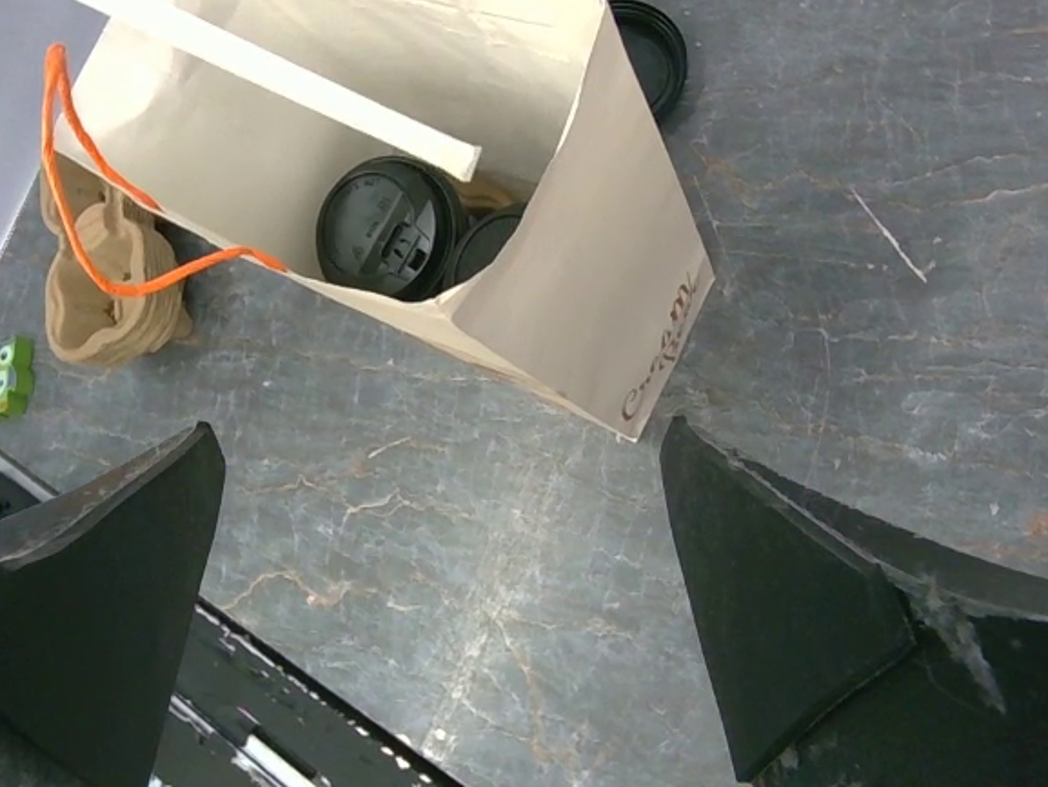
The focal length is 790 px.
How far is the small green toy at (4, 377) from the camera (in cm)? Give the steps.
True size ≈ 6.8 cm
Opposite edges: (4, 342), (4, 417)
Apparent size = 417 − 342 = 75 px
Distance from the camera = focal length × true size / apparent size = 790 × 6.8 / 75 = 71.6 cm
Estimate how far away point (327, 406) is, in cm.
56.6
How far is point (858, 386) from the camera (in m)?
0.424
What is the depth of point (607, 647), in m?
0.447
